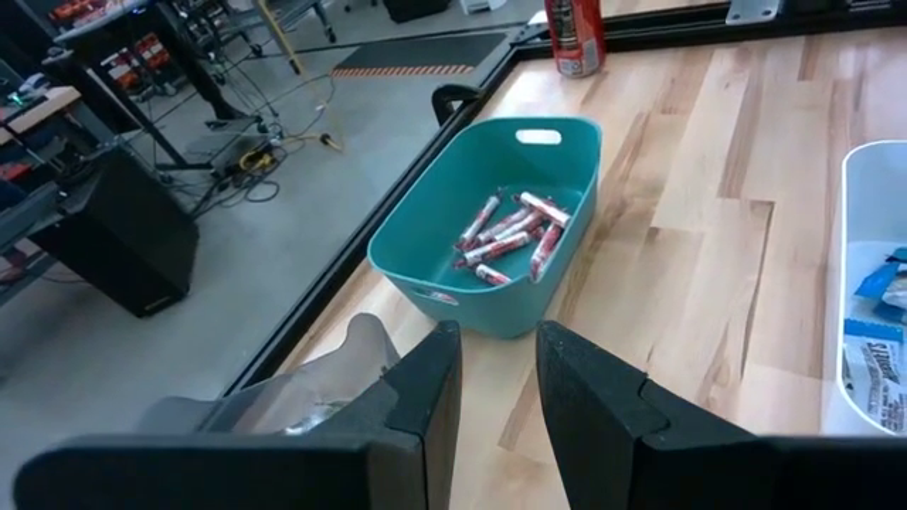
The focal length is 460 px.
For the teal bin at pixel x=512, y=155 to get to the white bin at pixel x=870, y=213, it must be dragged across the image to the right.
Pushing the white bin at pixel x=870, y=213 to the teal bin at pixel x=512, y=155 moves it, in depth from the camera, farther
